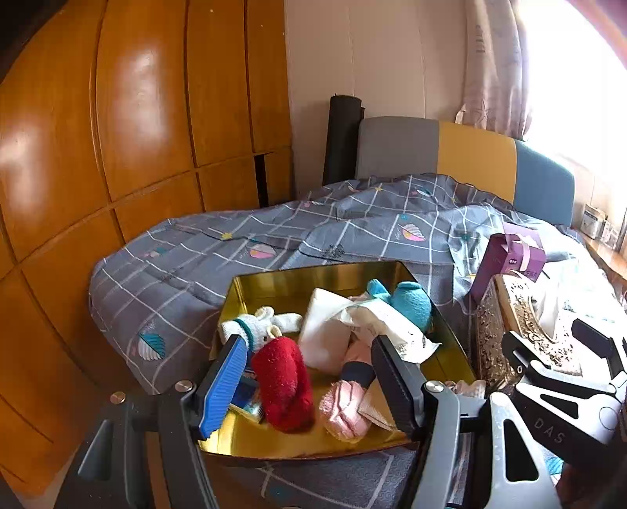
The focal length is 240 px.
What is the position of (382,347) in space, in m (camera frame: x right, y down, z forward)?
(0.033, 0.032, 0.099)

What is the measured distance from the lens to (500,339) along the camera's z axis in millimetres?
187

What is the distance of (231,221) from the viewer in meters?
0.695

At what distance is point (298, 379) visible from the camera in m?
0.228

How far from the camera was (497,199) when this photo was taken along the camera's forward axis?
743 mm

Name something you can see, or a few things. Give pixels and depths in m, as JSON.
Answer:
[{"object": "pink sock", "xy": [345, 407], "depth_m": 0.186}, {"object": "wet-wipe pack", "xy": [392, 325], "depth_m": 0.224}, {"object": "wooden wardrobe", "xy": [118, 157], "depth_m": 0.523}, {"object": "gold tin box", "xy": [298, 274], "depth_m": 0.383}, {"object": "purple carton", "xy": [506, 260], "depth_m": 0.267}, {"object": "blue plush", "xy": [410, 300], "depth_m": 0.279}]

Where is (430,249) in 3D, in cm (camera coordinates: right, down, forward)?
(28.8, -5.6, 50.9)

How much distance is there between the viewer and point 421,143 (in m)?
0.862

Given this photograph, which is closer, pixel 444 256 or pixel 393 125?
pixel 444 256

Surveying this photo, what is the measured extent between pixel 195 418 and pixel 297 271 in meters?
0.325

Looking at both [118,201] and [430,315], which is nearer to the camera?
[430,315]

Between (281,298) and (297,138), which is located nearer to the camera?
(281,298)

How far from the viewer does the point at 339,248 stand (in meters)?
0.527

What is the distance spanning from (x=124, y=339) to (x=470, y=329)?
584 millimetres

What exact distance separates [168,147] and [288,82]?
954 millimetres

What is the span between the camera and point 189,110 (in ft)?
2.298

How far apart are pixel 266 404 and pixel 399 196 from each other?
0.729 metres

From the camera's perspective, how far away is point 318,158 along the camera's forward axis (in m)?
1.377
